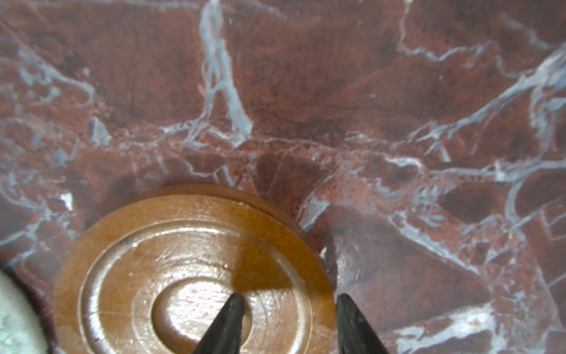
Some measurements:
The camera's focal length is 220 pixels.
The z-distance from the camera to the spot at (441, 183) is 3.6 in.
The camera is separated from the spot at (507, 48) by 3.1 in.
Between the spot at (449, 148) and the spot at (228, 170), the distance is 3.4 in.
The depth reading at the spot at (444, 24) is 3.0 in.
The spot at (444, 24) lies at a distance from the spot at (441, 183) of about 2.1 in.
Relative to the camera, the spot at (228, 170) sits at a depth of 3.4 in.
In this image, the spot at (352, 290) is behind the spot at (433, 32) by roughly 1.1 in.
